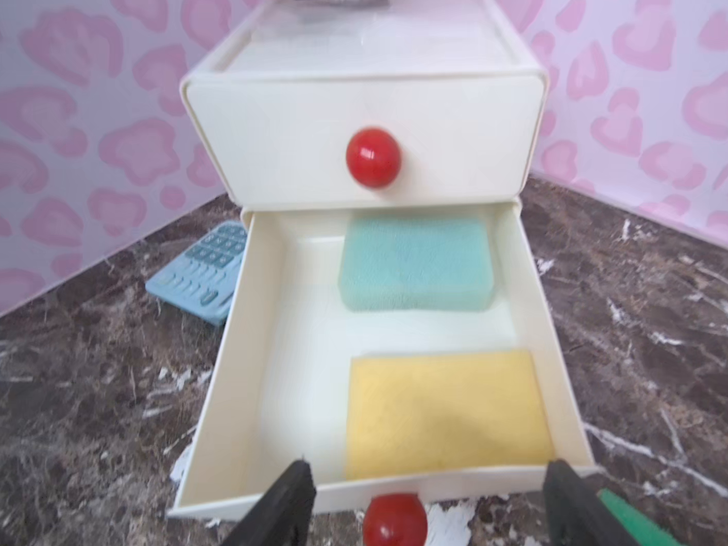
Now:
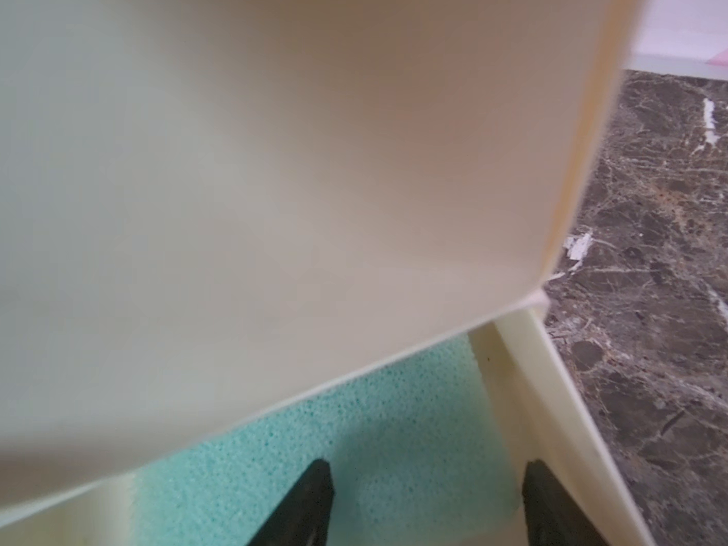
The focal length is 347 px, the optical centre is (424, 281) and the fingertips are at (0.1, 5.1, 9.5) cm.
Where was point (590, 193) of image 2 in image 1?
[556, 244]
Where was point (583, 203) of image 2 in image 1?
[551, 246]
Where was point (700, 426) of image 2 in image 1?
[589, 352]
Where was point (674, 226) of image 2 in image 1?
[596, 269]
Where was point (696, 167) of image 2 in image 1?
[614, 247]
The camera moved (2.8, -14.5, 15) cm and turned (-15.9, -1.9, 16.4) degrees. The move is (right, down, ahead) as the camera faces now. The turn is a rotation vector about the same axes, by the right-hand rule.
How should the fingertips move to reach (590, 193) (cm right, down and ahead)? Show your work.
In image 1: (556, 244)
Lens distortion: small
Corrected for the turn = (556, 244) rotated by (15.9, 1.9, -16.4) degrees = (550, 98)
Parallax in y = 98 - 193 = -95 px
Pixels from centre = 98 - 281 = -183 px
Depth = (focal length * move down - pixels from centre * move ahead) / parallax = (347 * (-14.5) - (-183) * 15) / (-95) = (-5031.5 - (-2745)) / (-95) = -2286.5 / (-95) = 24.1 cm
Right of the camera: about 11.5 cm
Down from the camera: about -5.7 cm
From the fingertips = (right, down, depth) - fingertips = (11.5, -5.7, 24.1) - (0.1, 5.1, 9.5) = (11.4, -10.8, 14.6) cm
Between the fingers? no
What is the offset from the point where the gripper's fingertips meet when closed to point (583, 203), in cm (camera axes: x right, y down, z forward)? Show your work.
In image 1: (551, 246)
Lens distortion: small
Corrected for the turn = (551, 246) rotated by (15.9, 1.9, -16.4) degrees = (545, 102)
Parallax in y = 102 - 203 = -101 px
Pixels from centre = 102 - 281 = -179 px
Depth = (focal length * move down - pixels from centre * move ahead) / parallax = (347 * (-14.5) - (-179) * 15) / (-101) = (-5031.5 - (-2685)) / (-101) = -2346.5 / (-101) = 23.2 cm
Right of the camera: about 10.7 cm
Down from the camera: about -4.9 cm
From the fingertips = (right, down, depth) - fingertips = (10.7, -4.9, 23.2) - (0.1, 5.1, 9.5) = (10.6, -10.0, 13.7) cm
Between the fingers? no
